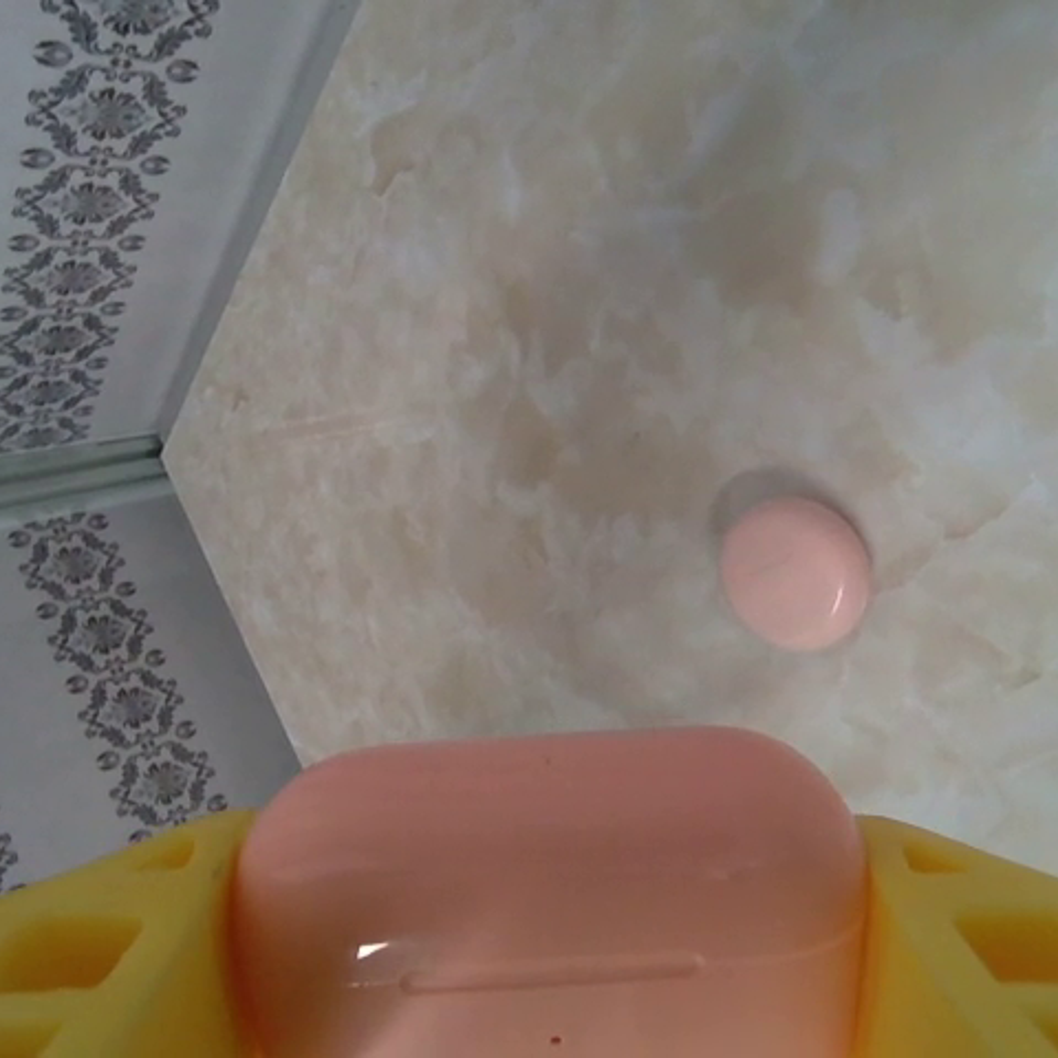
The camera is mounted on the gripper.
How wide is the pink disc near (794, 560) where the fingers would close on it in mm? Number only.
46
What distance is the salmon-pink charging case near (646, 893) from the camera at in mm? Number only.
72
